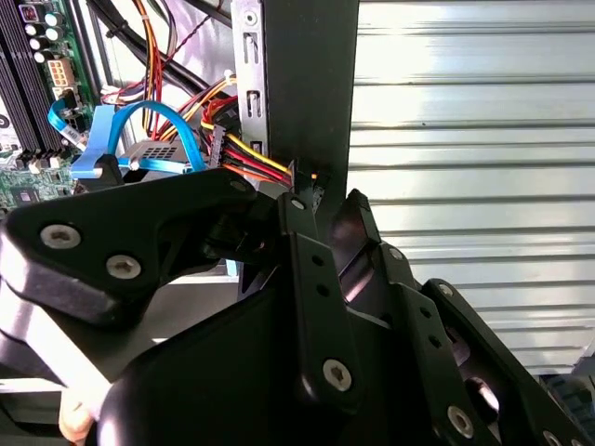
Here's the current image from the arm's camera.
From the camera's point of view, is the spot at (x=317, y=381) more than 5.9 inches away? Return a boolean. Answer: False
distance camera the spot at (x=378, y=255) Answer: 4.8 inches
Tell me the distance from the viewpoint to the spot at (x=436, y=122). Answer: 13.2 inches
